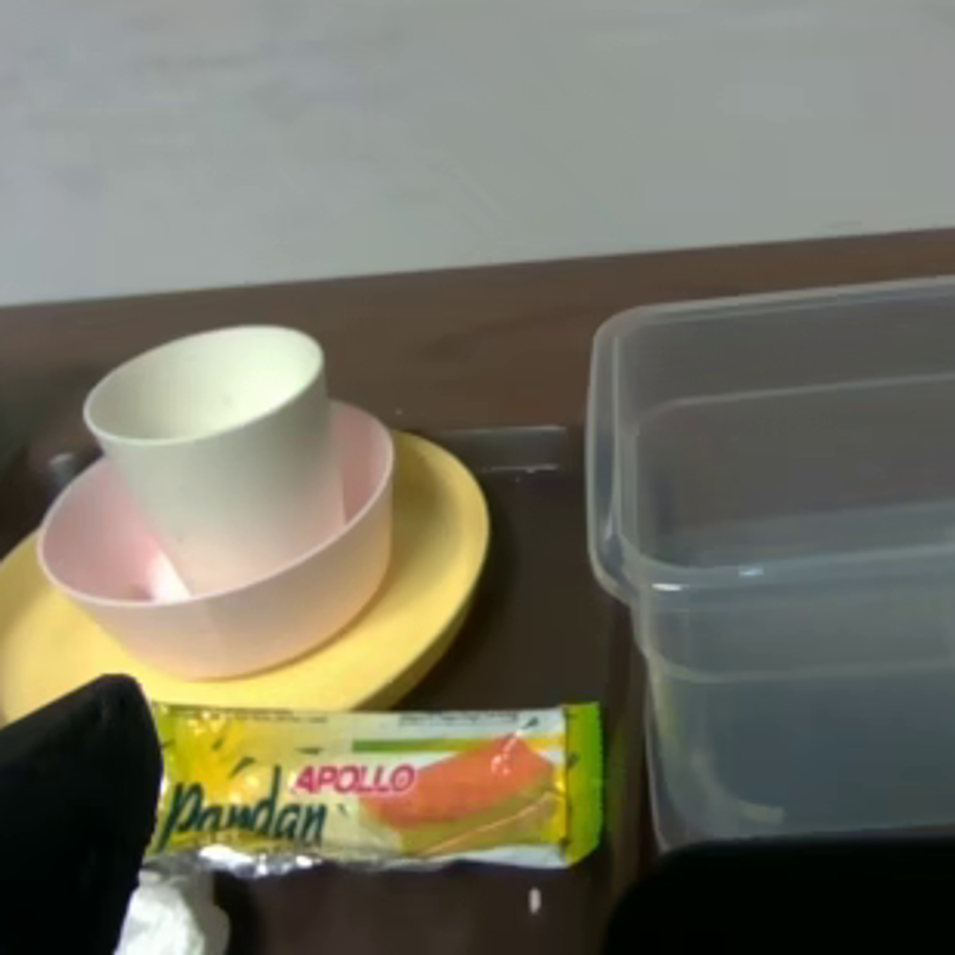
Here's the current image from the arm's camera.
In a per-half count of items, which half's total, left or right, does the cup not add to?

Right

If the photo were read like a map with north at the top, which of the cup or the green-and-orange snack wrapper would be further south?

The green-and-orange snack wrapper

